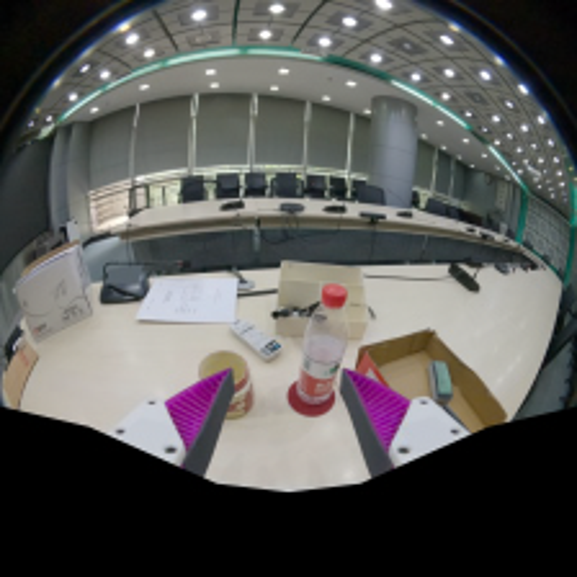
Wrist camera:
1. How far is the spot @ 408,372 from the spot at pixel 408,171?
Roughly 431.3 centimeters
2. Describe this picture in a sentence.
A two-fingered gripper reaches over a pale table holding assorted objects, in a large meeting room with rows of dark chairs.
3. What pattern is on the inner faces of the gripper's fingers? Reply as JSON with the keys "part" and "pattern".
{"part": "gripper fingers", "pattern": "ridged lines"}
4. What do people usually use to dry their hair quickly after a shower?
A hair dryer
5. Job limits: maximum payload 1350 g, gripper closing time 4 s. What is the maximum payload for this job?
1350 g
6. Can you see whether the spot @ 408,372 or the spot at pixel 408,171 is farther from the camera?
The spot at pixel 408,171
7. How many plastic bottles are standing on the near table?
There is one plastic bottle on the near table.
